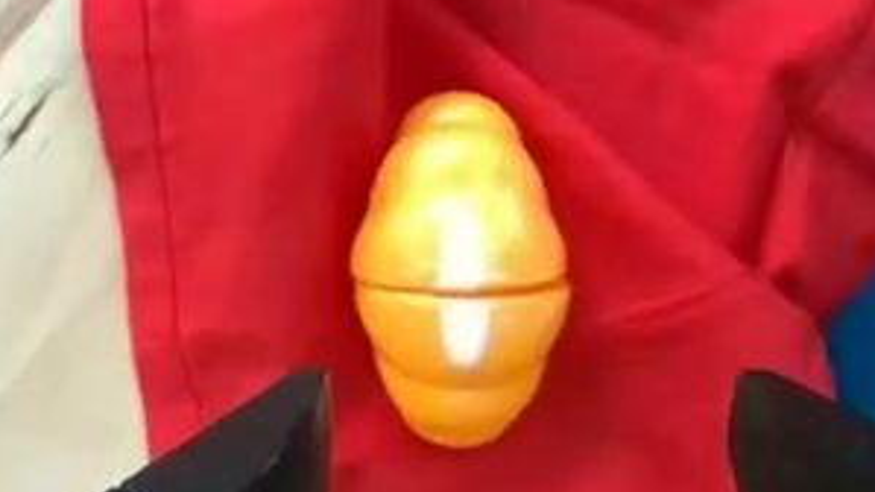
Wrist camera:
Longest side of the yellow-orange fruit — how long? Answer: 6.4cm.
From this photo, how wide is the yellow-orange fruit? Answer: 4.2cm.
